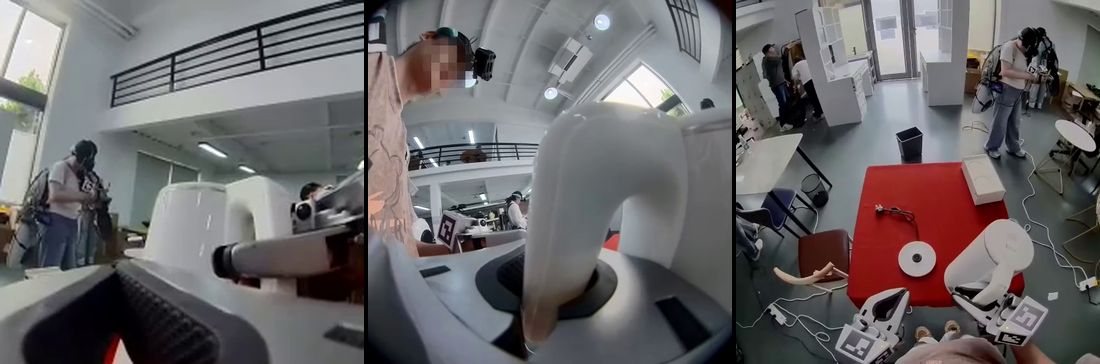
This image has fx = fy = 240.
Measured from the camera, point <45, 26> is 310 cm away.
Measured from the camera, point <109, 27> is 390 cm away.
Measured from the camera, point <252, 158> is 583 cm away.
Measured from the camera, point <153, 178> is 556 cm away.
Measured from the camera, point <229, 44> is 315 cm away.
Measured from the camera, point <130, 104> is 380 cm away.
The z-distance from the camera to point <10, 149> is 285 cm.
